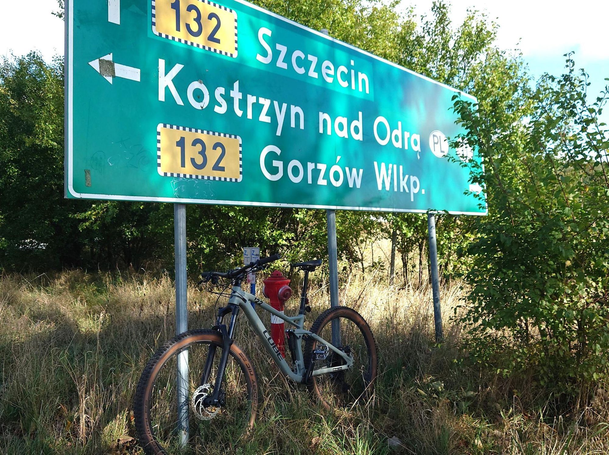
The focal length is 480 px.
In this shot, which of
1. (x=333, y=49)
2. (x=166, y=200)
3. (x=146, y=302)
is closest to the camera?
(x=166, y=200)

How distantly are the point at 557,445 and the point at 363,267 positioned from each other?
698cm

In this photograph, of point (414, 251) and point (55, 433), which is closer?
point (55, 433)

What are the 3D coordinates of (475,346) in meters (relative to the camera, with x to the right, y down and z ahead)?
(1.35, 0.94, 3.75)

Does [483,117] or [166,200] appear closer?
[166,200]

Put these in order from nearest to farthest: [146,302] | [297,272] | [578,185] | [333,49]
[578,185]
[333,49]
[146,302]
[297,272]

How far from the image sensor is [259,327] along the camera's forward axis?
306 centimetres

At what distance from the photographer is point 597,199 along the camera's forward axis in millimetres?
3197

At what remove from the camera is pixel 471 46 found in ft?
29.3

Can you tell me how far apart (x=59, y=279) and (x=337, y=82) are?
10265 mm

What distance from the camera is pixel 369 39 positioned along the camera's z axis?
10.9 metres

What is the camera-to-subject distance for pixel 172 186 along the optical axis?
2.83m

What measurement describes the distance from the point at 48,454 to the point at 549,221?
338 centimetres

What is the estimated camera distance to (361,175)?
13.8ft

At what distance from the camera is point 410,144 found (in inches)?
187

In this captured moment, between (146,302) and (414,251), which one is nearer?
(146,302)

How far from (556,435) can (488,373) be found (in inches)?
30.0

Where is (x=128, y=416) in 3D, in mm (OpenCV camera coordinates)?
(-1170, 1257, 3176)

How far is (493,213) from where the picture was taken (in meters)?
4.11

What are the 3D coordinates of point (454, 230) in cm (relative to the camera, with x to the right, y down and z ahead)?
(281, 7, 893)

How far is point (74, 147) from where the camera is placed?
96.4 inches

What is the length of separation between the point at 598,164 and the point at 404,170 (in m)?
1.72

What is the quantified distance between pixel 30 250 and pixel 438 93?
13325mm
